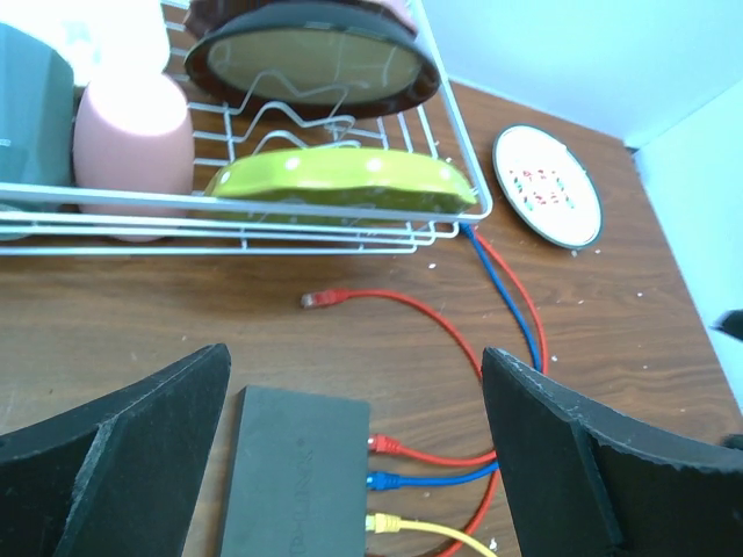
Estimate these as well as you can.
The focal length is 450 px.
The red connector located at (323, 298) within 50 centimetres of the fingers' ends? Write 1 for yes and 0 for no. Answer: 1
